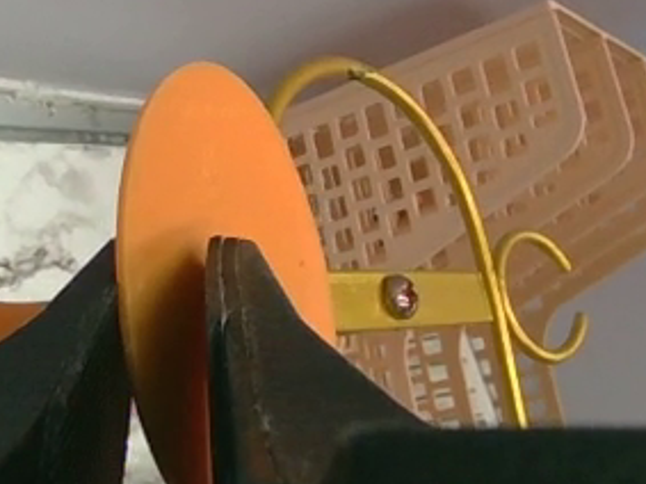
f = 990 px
- How much distance separates the camera from the surface at (x=453, y=407) (centimeters)? Reply in plain English.
- Depth: 79.3 centimetres.
- Camera-to-surface at (x=51, y=124) range (centimeters)? Reply in plain English.
- The depth is 59.8 centimetres.
- depth of the surface at (x=142, y=343)
(in centimeters) Reply in plain English.
- Looks like 13.1 centimetres.
- In three-dimensional space, how far apart are the surface at (x=51, y=124) and the surface at (x=46, y=183) (centimeters)? Reply in plain English.
- Close to 4.0 centimetres.
- So how far away from us is the surface at (x=295, y=405) in this picture (centimeters)? Reply in plain English.
- Depth: 8.4 centimetres.
- So which is further, the surface at (x=49, y=439) or the surface at (x=165, y=30)? Reply in plain English.
- The surface at (x=165, y=30) is farther.
